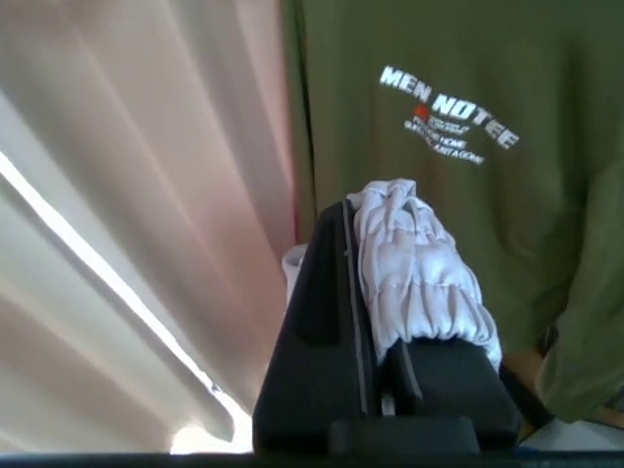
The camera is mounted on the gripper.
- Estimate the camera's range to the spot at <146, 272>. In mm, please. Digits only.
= 524
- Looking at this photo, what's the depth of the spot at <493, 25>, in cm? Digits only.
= 30.1
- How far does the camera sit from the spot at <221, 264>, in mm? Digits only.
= 665
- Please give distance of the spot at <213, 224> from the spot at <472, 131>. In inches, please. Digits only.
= 14.4
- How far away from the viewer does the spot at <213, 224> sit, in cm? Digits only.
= 59.7
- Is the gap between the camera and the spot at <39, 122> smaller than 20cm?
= no
